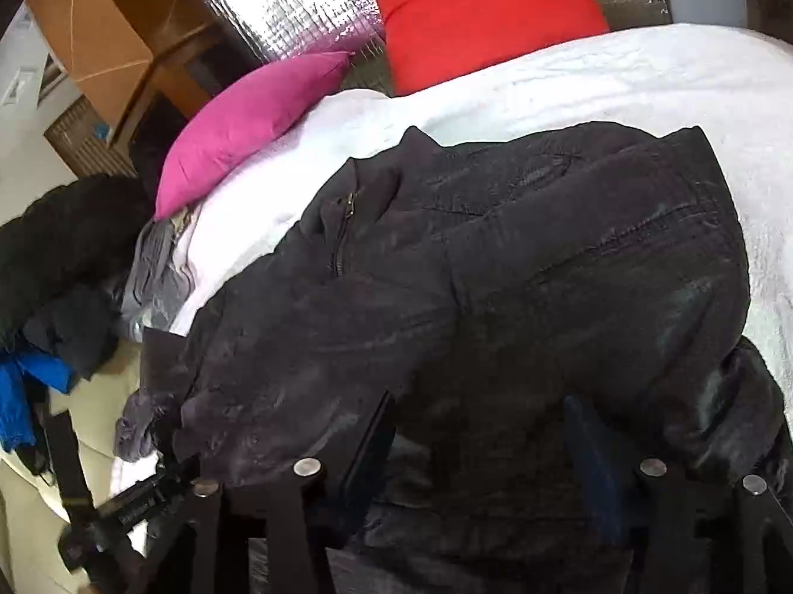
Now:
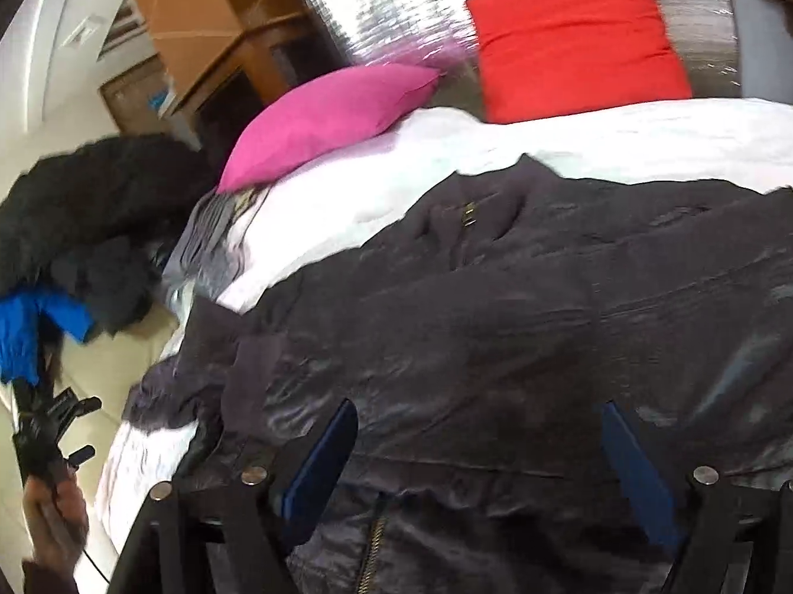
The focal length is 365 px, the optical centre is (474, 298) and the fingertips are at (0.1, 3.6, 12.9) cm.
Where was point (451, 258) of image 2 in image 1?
[333, 258]
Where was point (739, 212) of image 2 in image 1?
[618, 156]
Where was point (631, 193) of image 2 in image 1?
[506, 152]
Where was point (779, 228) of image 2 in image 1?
[675, 175]
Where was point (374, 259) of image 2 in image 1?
[276, 267]
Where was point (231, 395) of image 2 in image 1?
[184, 420]
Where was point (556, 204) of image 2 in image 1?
[428, 179]
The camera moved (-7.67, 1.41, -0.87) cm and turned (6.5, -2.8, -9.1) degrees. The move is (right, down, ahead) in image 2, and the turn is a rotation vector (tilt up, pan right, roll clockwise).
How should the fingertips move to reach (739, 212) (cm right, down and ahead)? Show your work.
Match in image 1: (618, 156)
Lens distortion: too large to triangulate
Depth ≈ 19.6 cm
Right of the camera ≈ 18.1 cm
Down from the camera ≈ -5.9 cm
Offset = (right, down, depth) - fingertips = (18.1, -5.9, 19.6) - (0.1, 3.6, 12.9) = (18.0, -9.5, 6.7) cm
If I closed now, would that point be between the fingertips? no
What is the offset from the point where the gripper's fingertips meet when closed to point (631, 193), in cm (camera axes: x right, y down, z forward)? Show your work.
Match in image 1: (506, 152)
Lens distortion: too large to triangulate
Depth ≈ 26.3 cm
Right of the camera ≈ 12.5 cm
Down from the camera ≈ -8.4 cm
Offset = (right, down, depth) - fingertips = (12.5, -8.4, 26.3) - (0.1, 3.6, 12.9) = (12.4, -12.0, 13.4) cm
If I closed now, would that point be between the fingertips? no
